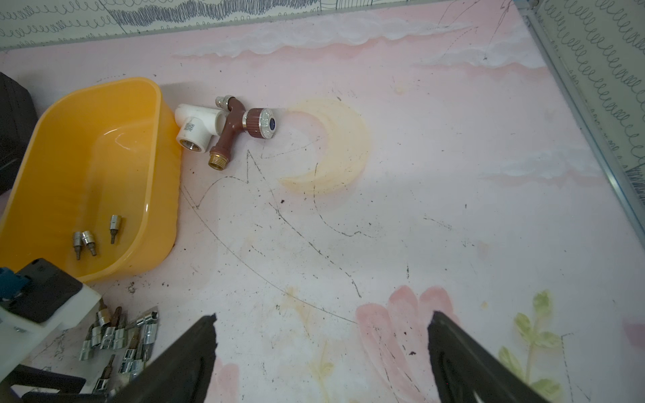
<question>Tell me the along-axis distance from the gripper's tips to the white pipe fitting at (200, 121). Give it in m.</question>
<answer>~0.255 meters.</answer>
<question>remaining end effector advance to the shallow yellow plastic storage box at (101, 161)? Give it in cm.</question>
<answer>~25.7 centimeters.</answer>
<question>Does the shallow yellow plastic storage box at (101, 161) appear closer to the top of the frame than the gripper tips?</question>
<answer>Yes.</answer>
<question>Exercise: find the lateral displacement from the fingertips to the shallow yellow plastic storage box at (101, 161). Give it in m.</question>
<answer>Left: 0.327 meters.</answer>
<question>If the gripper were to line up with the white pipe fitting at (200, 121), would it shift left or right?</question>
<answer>Left.</answer>
